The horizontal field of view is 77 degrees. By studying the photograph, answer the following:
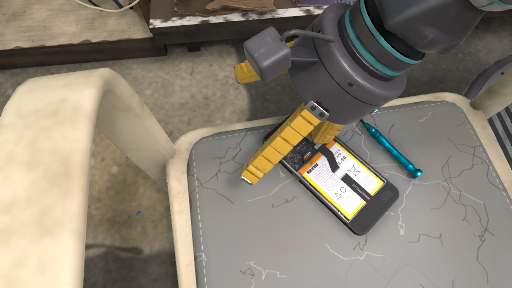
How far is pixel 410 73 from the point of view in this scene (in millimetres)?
982

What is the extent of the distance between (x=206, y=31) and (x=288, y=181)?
1.907 feet

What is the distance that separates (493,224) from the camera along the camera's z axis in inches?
14.46

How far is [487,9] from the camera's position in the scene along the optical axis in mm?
181

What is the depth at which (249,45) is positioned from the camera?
8.10 inches

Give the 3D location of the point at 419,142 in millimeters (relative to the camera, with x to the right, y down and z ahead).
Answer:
(210, -2, 412)

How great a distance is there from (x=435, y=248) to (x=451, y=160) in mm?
115

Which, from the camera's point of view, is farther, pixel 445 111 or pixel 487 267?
pixel 445 111

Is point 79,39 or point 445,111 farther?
point 79,39

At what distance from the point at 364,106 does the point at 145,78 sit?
0.863 m

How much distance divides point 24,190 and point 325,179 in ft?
0.975

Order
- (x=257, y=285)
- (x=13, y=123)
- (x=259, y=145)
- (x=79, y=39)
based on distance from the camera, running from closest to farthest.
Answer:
(x=13, y=123) < (x=257, y=285) < (x=259, y=145) < (x=79, y=39)

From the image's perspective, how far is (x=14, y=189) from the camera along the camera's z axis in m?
0.167

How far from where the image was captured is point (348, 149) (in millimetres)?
399

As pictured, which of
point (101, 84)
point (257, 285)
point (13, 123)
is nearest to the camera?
point (13, 123)

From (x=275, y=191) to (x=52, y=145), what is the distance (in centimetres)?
25.3

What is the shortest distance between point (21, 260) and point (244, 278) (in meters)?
0.234

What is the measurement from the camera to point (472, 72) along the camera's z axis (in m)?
0.983

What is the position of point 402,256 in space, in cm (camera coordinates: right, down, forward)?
(16.1, 12.4, 35.3)

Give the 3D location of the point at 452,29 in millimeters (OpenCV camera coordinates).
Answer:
(121, -71, 198)

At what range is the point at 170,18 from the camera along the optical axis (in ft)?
2.661

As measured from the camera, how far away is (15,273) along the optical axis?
14.7cm

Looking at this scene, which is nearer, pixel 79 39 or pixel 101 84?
pixel 101 84
